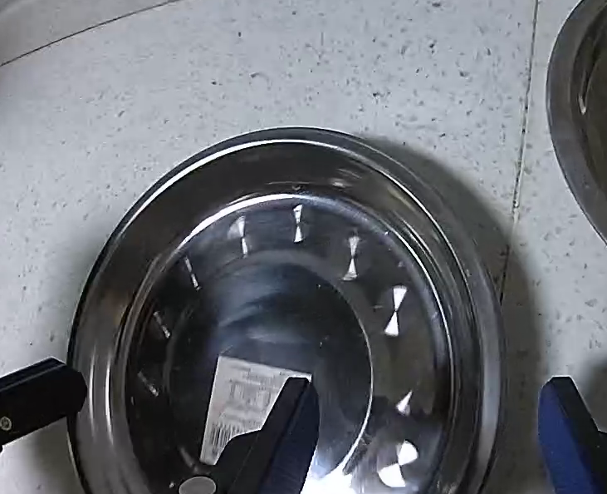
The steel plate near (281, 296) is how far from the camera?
16.8 cm
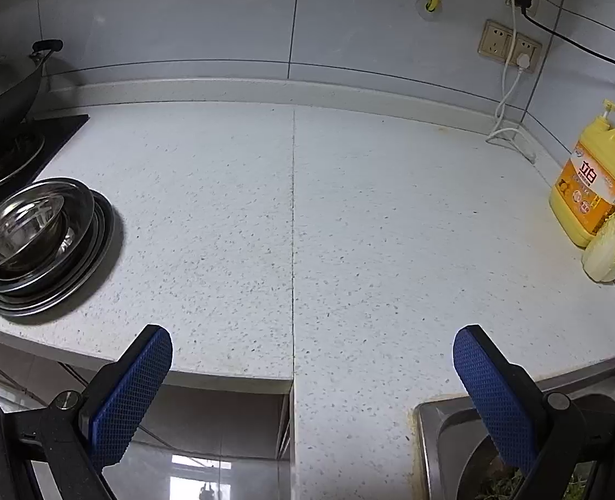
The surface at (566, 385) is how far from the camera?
25.6 cm
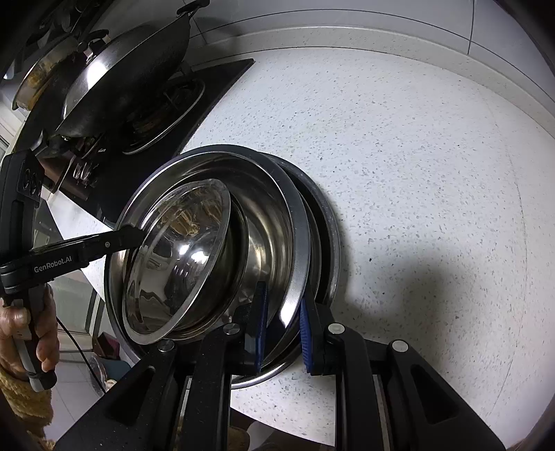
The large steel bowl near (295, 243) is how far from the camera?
10.8 cm
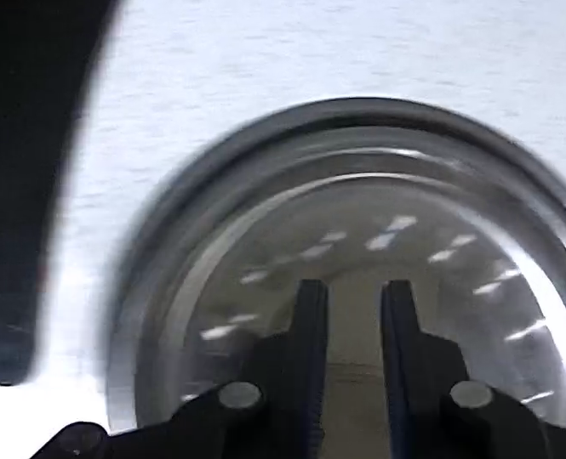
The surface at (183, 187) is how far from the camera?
17.2 cm
